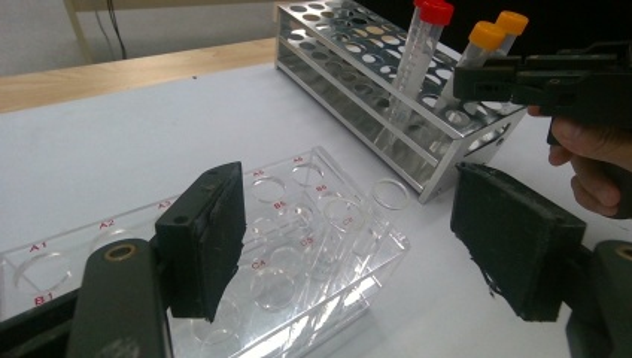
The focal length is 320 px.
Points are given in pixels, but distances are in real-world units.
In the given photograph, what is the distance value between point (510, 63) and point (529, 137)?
0.179m

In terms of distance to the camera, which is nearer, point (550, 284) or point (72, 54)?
point (550, 284)

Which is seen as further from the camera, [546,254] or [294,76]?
[294,76]

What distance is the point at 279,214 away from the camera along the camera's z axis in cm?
15.7

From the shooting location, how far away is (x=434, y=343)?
0.194m

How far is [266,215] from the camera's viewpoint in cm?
15.6

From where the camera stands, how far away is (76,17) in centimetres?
122.4

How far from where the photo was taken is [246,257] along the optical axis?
0.139 meters

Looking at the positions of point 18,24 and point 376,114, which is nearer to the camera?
point 376,114

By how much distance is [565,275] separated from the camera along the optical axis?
0.068 metres

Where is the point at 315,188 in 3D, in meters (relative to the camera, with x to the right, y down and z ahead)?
(0.000, 0.005, 0.172)

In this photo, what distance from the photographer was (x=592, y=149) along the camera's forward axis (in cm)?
20.0

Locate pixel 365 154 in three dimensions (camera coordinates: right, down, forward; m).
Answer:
(0.047, -0.023, 0.306)

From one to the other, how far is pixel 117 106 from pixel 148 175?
10.0cm

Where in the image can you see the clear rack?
(297,245)

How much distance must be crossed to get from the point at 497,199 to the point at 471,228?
1.4cm

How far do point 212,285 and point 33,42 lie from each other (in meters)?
2.235

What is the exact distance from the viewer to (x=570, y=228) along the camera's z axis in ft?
0.214
